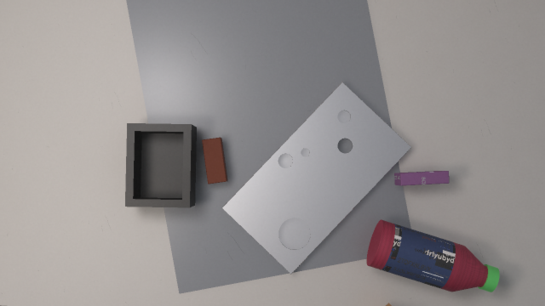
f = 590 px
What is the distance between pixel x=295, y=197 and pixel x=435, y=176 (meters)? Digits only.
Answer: 0.17
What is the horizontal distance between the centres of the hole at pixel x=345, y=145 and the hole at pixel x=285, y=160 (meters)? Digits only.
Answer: 0.07
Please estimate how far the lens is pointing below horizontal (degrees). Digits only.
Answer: 88
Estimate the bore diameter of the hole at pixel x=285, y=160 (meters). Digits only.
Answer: 0.02
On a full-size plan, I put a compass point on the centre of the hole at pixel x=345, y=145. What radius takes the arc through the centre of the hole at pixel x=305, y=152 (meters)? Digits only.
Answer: 0.05
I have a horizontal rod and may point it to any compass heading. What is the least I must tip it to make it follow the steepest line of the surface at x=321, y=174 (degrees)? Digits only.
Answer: 0
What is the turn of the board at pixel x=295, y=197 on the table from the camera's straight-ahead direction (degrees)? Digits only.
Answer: 45
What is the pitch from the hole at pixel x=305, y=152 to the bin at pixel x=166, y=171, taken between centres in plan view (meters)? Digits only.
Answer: 0.17
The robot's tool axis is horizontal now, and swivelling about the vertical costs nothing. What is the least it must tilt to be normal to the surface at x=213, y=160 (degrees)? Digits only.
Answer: 90
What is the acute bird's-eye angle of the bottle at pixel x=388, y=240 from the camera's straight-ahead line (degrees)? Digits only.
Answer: 71
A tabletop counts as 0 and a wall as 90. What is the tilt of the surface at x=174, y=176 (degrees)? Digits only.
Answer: 0
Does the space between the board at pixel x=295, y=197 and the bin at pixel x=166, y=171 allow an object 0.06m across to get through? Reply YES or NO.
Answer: NO
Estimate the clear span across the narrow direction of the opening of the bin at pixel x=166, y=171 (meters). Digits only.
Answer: 0.06
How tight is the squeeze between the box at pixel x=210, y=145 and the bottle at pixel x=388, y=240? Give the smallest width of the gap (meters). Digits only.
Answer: 0.19
